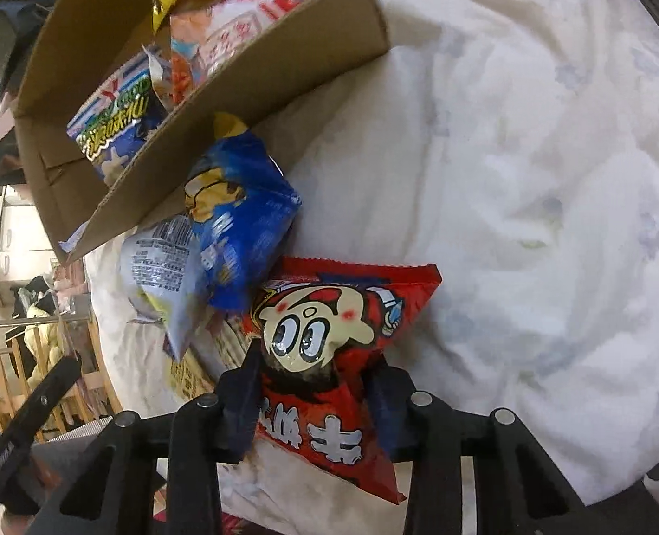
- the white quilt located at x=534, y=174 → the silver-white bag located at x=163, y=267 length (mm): 188
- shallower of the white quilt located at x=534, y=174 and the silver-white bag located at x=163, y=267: white quilt
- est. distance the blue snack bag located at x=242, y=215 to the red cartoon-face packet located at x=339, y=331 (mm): 65
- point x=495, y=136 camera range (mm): 102
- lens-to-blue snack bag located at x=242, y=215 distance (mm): 119
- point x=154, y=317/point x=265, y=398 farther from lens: point x=154, y=317
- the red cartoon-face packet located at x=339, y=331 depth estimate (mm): 93
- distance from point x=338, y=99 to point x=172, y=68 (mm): 91
